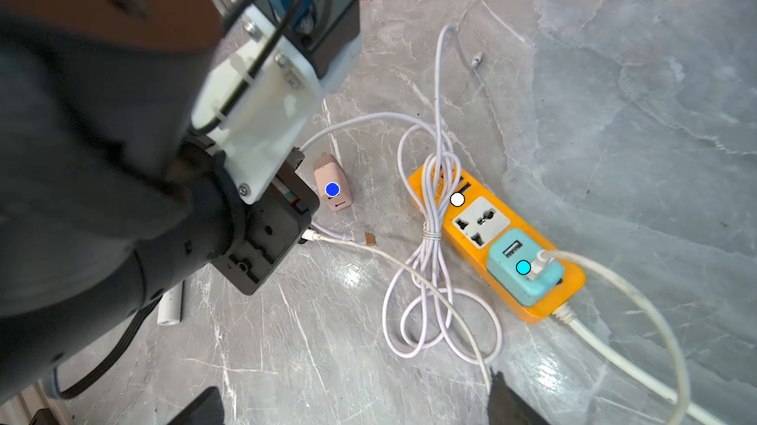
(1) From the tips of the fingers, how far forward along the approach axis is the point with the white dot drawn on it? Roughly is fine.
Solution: Approx. 186 mm
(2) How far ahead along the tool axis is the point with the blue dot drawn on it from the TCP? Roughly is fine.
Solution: Approx. 233 mm
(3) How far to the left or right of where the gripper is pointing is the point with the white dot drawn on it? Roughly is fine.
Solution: Right by 89 mm
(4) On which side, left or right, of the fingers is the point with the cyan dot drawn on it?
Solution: Right
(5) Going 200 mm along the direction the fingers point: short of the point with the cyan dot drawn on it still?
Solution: No
